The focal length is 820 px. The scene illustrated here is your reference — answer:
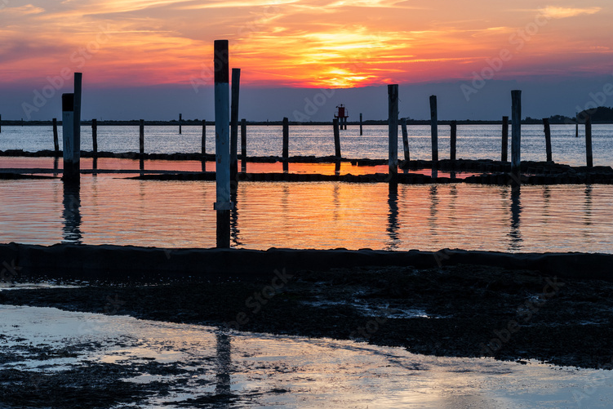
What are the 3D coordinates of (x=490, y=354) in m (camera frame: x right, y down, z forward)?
(1.31, 1.07, 5.86)

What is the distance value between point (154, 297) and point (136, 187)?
67.0 feet

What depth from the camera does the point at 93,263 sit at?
10053mm

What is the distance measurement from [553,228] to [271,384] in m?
12.1

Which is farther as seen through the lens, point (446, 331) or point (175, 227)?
point (175, 227)

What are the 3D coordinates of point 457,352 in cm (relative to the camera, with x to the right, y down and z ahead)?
(108, 106, 592)

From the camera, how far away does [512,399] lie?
4.78 m

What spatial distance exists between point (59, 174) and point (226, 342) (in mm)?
31191

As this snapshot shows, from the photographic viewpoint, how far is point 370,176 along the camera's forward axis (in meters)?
32.9

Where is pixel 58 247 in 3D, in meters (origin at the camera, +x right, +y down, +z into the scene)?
(-3.11, 0.54, 10.22)

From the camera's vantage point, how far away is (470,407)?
4611mm

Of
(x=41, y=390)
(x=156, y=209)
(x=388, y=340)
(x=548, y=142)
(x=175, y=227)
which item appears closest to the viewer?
(x=41, y=390)

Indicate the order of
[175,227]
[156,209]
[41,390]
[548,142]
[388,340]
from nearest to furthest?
1. [41,390]
2. [388,340]
3. [175,227]
4. [156,209]
5. [548,142]

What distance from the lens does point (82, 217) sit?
1764cm

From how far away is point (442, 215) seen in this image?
19030mm

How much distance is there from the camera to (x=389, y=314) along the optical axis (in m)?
7.33

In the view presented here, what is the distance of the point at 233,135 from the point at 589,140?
22478mm

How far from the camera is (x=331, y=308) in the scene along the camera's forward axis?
7.47 meters

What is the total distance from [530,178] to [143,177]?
15.0 meters

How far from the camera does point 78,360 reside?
217 inches

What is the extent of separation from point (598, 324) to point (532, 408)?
2607 millimetres

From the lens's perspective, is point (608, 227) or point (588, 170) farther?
point (588, 170)

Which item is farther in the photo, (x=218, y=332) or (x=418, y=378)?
(x=218, y=332)
